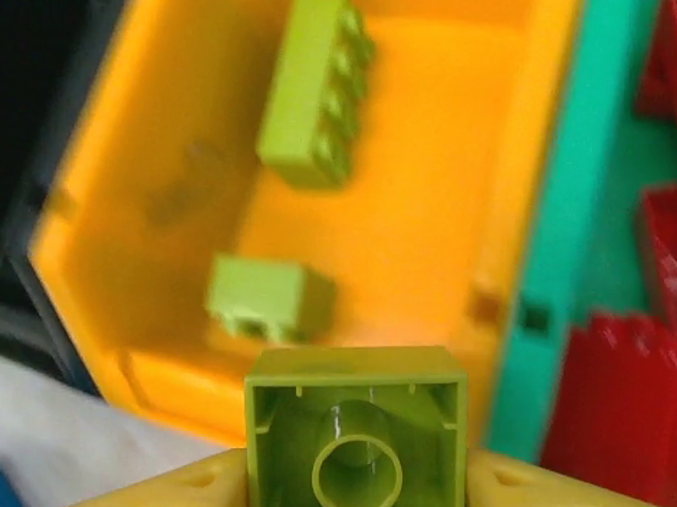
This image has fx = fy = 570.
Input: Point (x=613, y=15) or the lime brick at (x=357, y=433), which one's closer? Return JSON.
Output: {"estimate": "lime brick at (x=357, y=433)"}
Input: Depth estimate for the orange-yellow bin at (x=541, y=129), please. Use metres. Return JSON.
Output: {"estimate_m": 0.118}
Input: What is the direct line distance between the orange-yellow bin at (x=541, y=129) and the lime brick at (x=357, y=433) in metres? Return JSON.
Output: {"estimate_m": 0.075}
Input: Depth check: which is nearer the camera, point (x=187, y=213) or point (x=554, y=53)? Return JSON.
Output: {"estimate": "point (x=554, y=53)"}
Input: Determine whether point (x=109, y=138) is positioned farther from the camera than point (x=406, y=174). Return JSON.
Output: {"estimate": false}
